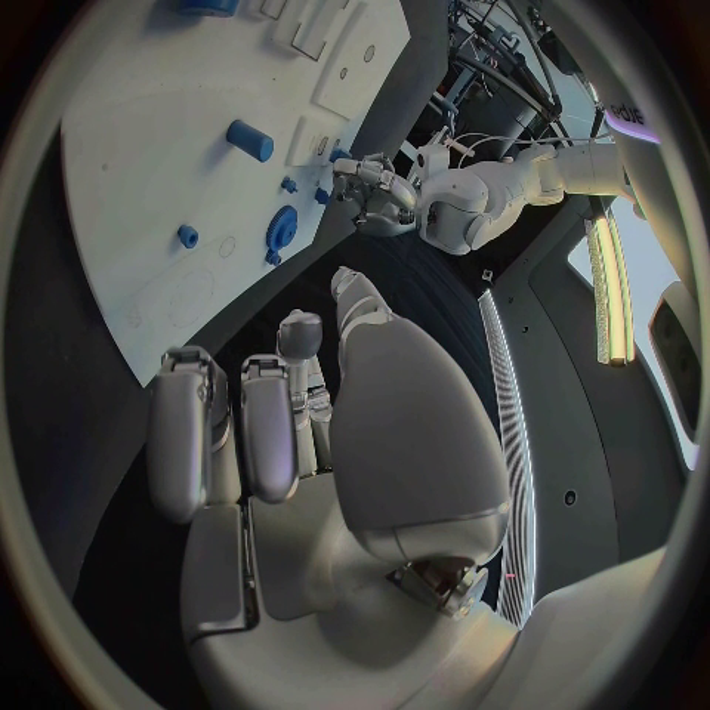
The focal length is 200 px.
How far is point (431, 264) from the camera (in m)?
2.059
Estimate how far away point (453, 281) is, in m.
2.330
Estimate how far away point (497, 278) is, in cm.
265.0
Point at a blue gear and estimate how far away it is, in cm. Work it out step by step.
Pixel: (281, 230)
Edge pixels: (266, 261), (293, 207)
Size in pixels = sqrt((293 - 266)^2 + (261 - 207)^2) = 60 px
Real size: about 8.0 cm
Depth = focal length * real size / size in pixels = 200 * 8.0 / 60 = 26.7 cm
